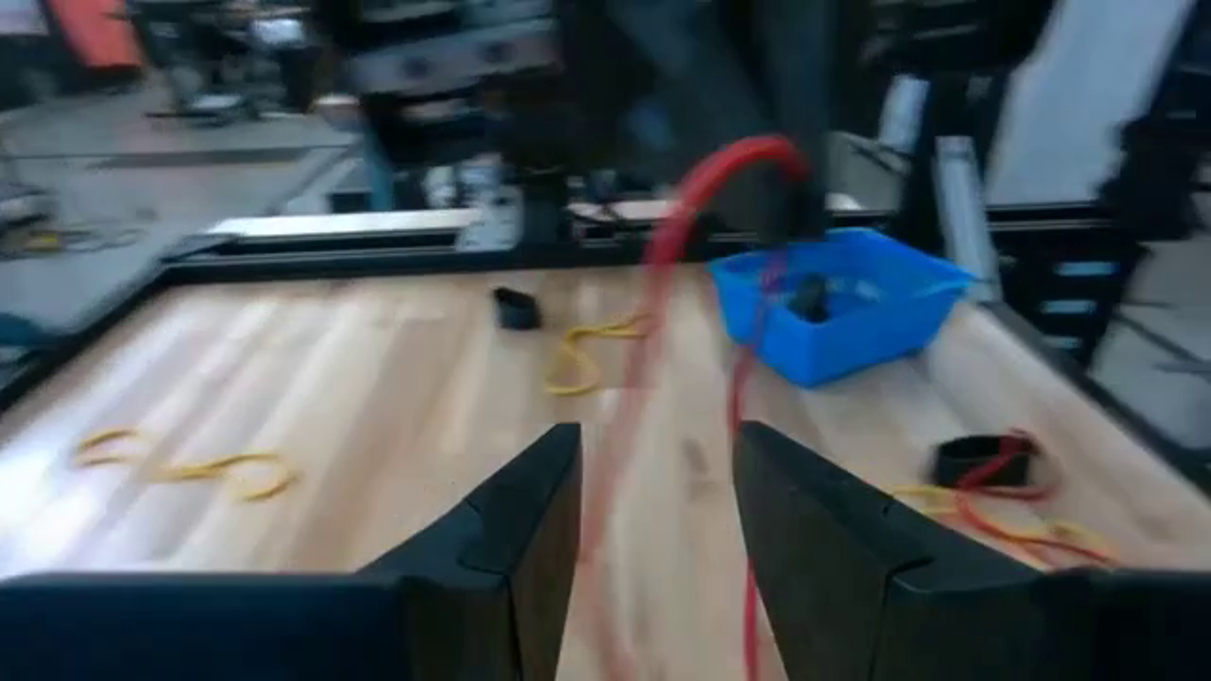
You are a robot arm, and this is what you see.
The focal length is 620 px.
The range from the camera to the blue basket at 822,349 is 391 mm.
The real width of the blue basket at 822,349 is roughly 112 mm.
